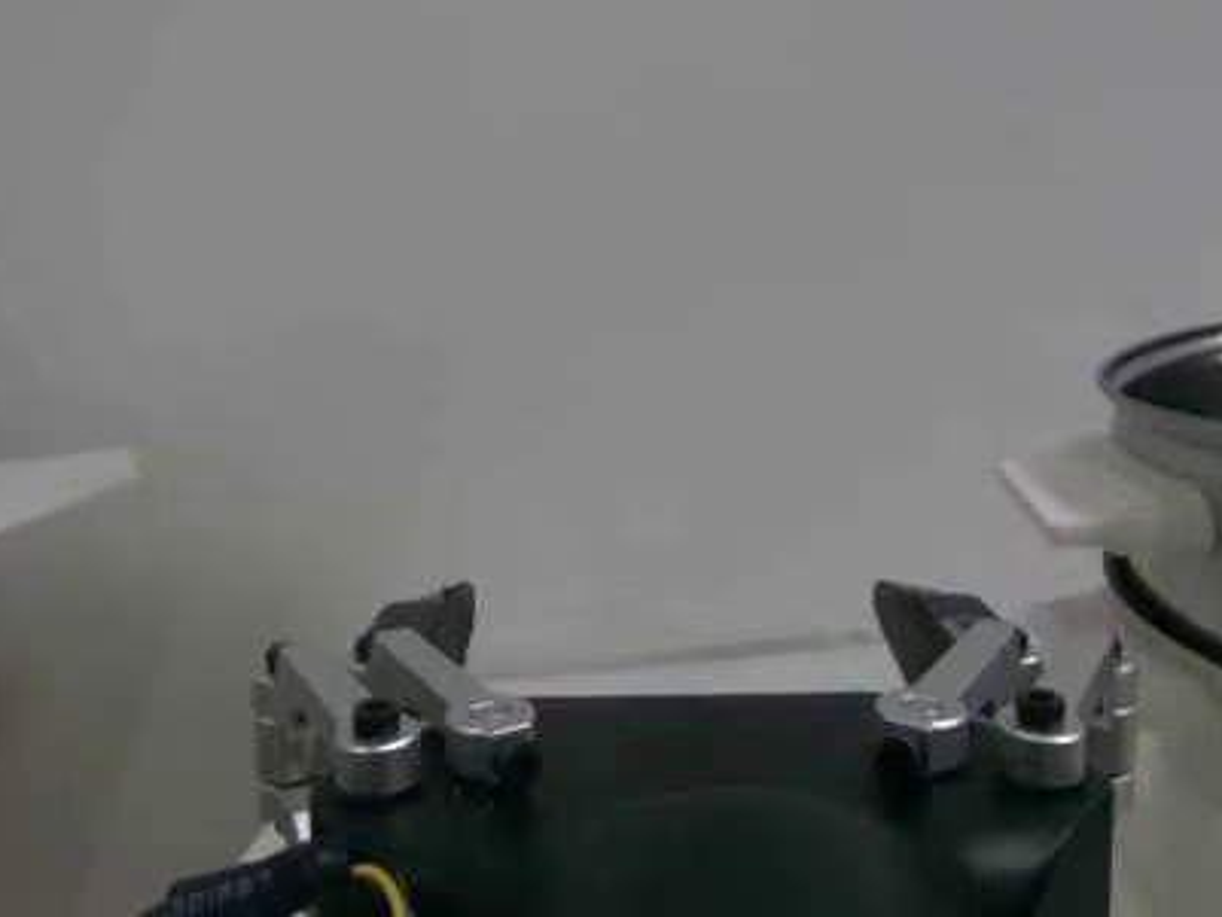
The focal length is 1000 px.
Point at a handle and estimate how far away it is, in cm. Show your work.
Pixel: (1098, 501)
Opposite edges: (999, 474), (1206, 510)
Size in the image = sqrt((1206 - 999)^2 + (510 - 474)^2) = 210 px
True size: about 7.0 cm
Distance from the camera = focal length * true size / size in the image = 1000 * 7.0 / 210 = 33.3 cm
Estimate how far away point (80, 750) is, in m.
0.766
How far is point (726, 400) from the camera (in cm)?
67.5
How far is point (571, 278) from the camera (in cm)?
67.6
